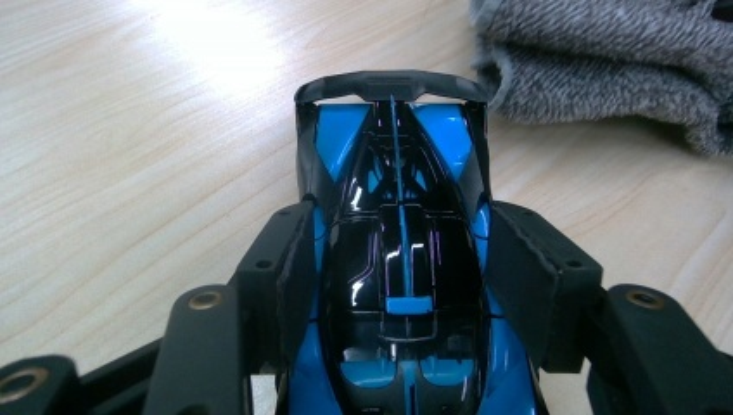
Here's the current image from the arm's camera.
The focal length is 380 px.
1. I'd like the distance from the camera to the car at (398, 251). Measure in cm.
8.7 centimeters
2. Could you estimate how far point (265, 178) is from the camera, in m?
0.153 meters
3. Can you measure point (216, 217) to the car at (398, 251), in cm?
8.6 centimeters
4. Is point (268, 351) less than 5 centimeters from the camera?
nope
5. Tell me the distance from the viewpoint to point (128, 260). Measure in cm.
13.4 centimeters
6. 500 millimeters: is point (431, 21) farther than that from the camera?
nope
